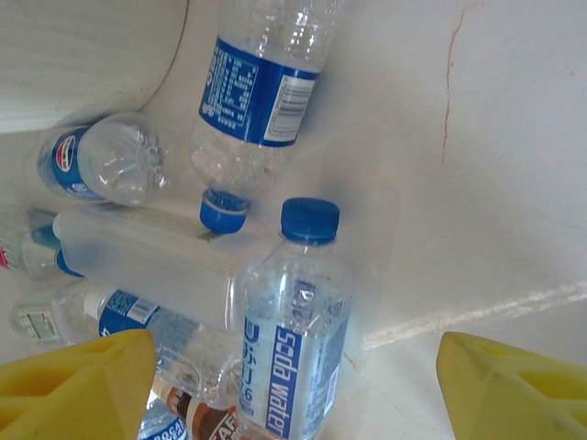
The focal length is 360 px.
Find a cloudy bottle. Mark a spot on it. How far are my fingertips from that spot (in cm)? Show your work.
Where the fingertips would meet: at (296, 348), depth ≈ 9.4 cm
Cloudy bottle: at (148, 265), depth ≈ 24.6 cm
Forward = object depth - fingertip depth = 24.6 - 9.4 = 15.2 cm
Right of the fingertips ≈ -10.0 cm
Down from the fingertips ≈ -0.3 cm
Distance = √(forward² + right² + down²) = √(15.2² + (-10.0)² + (-0.3)²) = 18.2 cm
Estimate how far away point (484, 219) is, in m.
0.19
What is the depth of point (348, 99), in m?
0.21
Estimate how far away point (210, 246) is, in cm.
22.6
